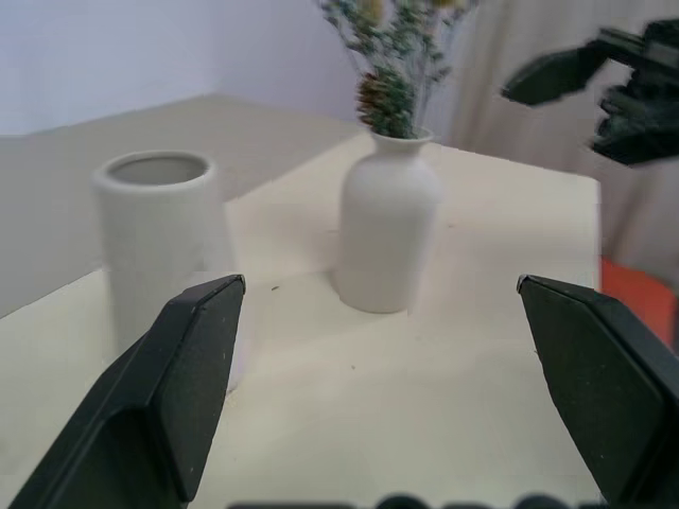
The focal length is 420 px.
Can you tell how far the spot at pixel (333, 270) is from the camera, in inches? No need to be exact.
Roughly 15 in.

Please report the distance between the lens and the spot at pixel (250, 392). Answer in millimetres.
Roughly 269 mm.

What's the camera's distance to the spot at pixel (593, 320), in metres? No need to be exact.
Roughly 0.07 m.

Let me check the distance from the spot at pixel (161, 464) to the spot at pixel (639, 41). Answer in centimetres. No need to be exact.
Roughly 30 cm.

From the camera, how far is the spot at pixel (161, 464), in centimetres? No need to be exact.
Roughly 6 cm.

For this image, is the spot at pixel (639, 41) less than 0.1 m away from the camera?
No.

